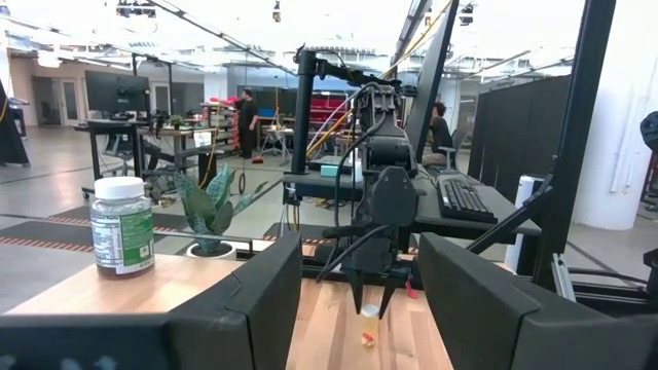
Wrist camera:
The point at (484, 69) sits 5.13 m from the camera.
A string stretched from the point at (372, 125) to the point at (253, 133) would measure 5.27 m.
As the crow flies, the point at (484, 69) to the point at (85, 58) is 6.32 m.
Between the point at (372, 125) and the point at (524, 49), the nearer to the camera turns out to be the point at (372, 125).
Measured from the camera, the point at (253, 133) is 5.57 m away.
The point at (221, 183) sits 0.64 m from the camera.
